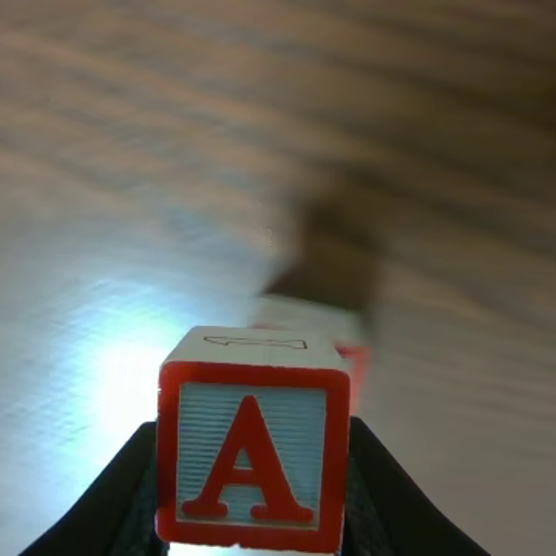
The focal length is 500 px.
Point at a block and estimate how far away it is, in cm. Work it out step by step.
Location: (255, 383)
Opposite edges: (158, 434), (346, 443)
Span in pixels = sqrt((346 - 158)**2 + (443 - 434)**2) = 188 px
Actual span ~ 2.9 cm
Depth = focal length * actual span / span in pixels = 500 * 2.9 / 188 = 7.7 cm
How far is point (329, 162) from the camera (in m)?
0.143
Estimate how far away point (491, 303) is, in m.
0.145
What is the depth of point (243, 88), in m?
0.142
